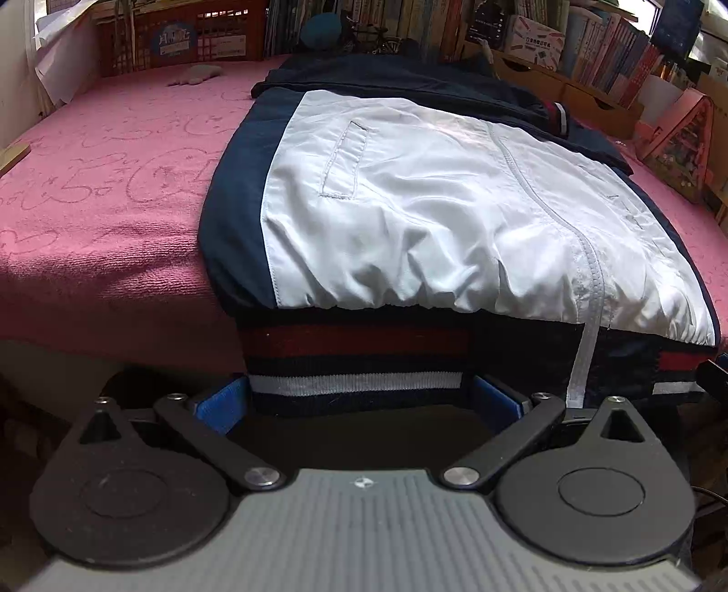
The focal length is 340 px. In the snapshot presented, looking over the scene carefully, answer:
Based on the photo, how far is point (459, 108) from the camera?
0.345 metres

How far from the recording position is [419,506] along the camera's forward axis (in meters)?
0.051

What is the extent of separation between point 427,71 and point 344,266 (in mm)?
417

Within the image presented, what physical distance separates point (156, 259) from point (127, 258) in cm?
1.7

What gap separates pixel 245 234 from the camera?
14.5 centimetres

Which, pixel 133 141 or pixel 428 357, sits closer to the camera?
pixel 428 357

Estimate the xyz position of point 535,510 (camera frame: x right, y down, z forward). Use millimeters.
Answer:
(30, 38, 45)

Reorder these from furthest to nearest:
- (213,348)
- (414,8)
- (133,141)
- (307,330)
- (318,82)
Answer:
1. (414,8)
2. (318,82)
3. (133,141)
4. (213,348)
5. (307,330)

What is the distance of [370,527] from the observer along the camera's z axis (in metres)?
0.047

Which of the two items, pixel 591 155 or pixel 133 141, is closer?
pixel 133 141

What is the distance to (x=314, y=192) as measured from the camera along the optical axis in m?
0.162

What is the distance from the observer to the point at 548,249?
159 millimetres

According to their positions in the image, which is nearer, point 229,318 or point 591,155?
point 229,318

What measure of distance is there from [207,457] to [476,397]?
10.4 centimetres

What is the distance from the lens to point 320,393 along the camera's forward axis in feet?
0.456

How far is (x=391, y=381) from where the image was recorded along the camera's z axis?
0.144 metres

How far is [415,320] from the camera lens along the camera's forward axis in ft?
0.460

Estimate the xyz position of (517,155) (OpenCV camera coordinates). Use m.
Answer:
(0.146, -0.132, 0.282)

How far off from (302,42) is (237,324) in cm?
58.9

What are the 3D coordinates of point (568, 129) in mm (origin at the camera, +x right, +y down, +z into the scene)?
(300, -241, 389)

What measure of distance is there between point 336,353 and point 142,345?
0.110 meters

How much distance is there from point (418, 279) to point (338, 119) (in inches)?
7.22

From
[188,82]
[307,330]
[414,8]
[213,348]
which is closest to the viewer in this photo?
[307,330]
